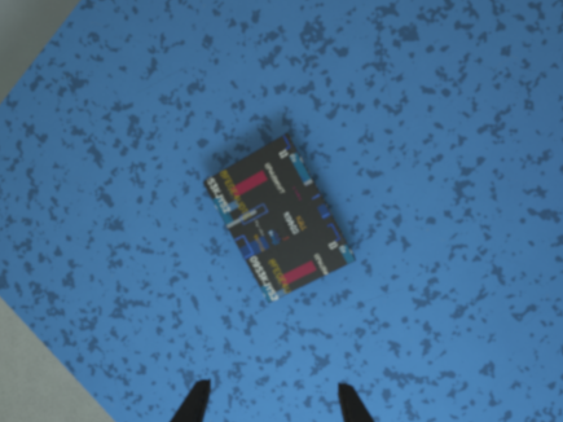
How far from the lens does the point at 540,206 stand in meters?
0.329

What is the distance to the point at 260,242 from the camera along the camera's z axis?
0.337m

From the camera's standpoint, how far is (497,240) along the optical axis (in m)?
0.335

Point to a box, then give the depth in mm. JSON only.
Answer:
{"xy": [278, 219], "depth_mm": 333}

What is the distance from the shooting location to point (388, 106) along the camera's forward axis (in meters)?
0.336

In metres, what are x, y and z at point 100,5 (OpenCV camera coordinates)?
(-0.184, -0.207, 0.359)

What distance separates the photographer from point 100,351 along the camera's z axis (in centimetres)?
39.5

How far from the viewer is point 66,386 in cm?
131.1

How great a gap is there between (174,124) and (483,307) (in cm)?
34.6

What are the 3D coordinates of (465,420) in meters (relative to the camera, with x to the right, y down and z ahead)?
(0.177, 0.202, 0.354)

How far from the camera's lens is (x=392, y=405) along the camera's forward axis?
1.184ft

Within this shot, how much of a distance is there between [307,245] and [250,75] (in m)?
0.172

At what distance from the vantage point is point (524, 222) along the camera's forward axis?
33.1 centimetres
